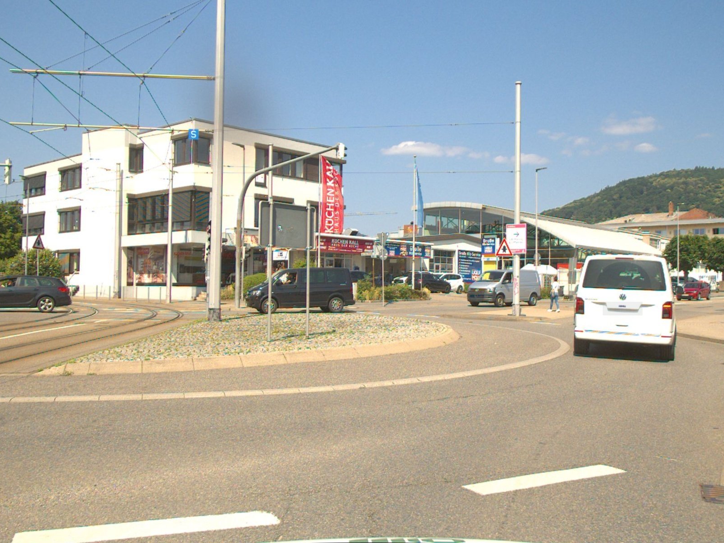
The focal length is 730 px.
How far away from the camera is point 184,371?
11.3 metres

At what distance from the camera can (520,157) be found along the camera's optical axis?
31.0 m

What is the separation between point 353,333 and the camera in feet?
53.2

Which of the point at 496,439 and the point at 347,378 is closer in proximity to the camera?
the point at 496,439

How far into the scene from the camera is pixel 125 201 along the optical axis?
2078 inches

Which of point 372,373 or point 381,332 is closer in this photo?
point 372,373

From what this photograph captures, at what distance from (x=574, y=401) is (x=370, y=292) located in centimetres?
3095

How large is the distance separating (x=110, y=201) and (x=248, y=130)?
1153 centimetres

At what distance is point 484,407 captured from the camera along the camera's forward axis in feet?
28.2

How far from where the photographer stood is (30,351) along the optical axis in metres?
14.7

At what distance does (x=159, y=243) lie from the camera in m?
49.0

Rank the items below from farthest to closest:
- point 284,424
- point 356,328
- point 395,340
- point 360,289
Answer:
point 360,289 > point 356,328 > point 395,340 > point 284,424

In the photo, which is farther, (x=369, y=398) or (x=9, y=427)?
(x=369, y=398)

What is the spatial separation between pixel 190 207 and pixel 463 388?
40.9 meters

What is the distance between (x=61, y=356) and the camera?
45.0 feet

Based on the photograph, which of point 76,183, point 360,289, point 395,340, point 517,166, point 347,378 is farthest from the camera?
point 76,183

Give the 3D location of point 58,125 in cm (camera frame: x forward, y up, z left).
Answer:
(2226, 423, 923)

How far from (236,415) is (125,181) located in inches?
1899

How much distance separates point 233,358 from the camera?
11829 mm

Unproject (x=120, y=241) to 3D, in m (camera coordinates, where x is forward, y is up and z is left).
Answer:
(52.58, 2.03, 17.36)

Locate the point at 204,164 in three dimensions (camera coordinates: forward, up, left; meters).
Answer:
(48.92, 6.85, 10.53)

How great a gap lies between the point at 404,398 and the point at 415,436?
2118mm

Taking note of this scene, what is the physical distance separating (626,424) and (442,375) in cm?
359
